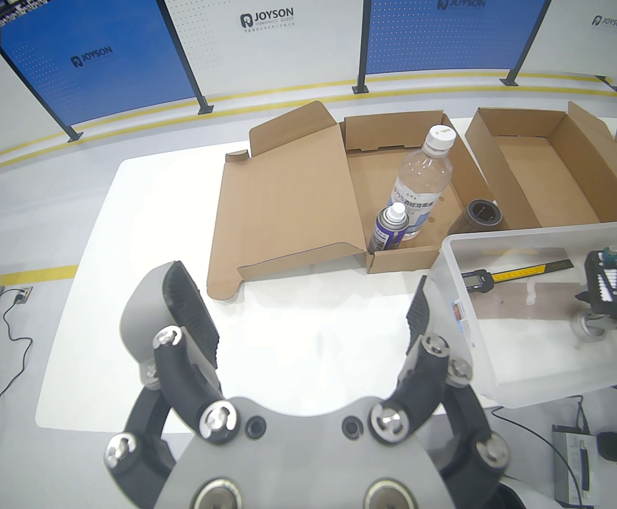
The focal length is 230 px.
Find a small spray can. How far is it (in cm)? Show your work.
Location: (393, 220)
Endpoints: (375, 225), (404, 233)
Apparent size = sqrt((404 - 375)^2 + (233 - 225)^2) = 30 px
True size: about 4.1 cm
Distance from the camera = focal length * true size / apparent size = 230 * 4.1 / 30 = 31.4 cm
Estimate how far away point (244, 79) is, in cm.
203.6
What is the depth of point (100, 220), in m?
0.499
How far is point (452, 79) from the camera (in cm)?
203.1
